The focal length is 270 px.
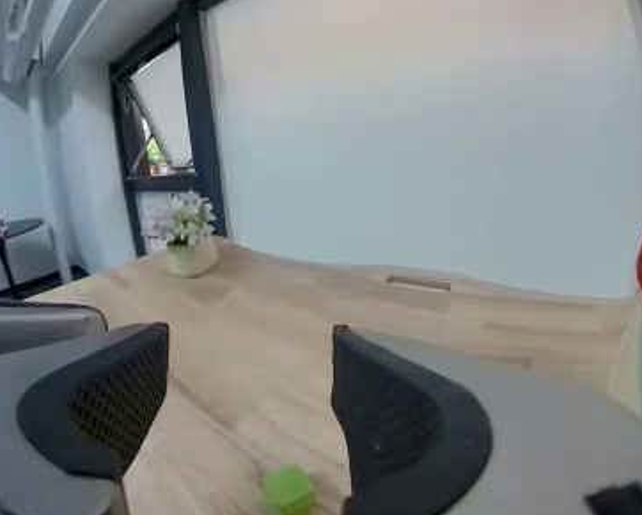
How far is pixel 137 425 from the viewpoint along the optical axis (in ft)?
0.22

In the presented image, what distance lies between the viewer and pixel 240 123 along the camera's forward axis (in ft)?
3.16

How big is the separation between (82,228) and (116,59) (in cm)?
127.0

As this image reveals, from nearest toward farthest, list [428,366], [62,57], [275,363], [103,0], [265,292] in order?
[428,366], [275,363], [265,292], [103,0], [62,57]

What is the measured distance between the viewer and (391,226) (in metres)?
0.88

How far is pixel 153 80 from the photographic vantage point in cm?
113.1

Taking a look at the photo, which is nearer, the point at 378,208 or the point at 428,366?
the point at 428,366

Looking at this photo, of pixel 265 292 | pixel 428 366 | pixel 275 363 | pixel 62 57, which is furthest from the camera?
pixel 62 57

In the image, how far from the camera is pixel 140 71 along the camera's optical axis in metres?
1.13

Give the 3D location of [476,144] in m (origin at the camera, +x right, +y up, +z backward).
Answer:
(0.444, 0.285, -0.681)

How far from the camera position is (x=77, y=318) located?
0.08 m

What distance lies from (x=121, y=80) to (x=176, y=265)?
5.219 feet

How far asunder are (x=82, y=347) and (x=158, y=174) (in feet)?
5.19

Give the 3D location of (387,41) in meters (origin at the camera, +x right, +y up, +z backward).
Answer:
(0.234, 0.614, -0.643)

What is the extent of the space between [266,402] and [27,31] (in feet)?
6.92

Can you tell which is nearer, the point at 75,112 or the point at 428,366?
the point at 428,366

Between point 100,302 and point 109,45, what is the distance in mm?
1546

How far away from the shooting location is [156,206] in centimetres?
49.4

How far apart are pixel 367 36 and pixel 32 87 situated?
2.43m

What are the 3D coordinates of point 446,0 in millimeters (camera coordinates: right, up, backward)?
(403, 668, -529)

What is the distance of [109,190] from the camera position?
1343mm

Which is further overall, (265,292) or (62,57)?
(62,57)

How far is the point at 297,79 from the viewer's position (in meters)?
0.80
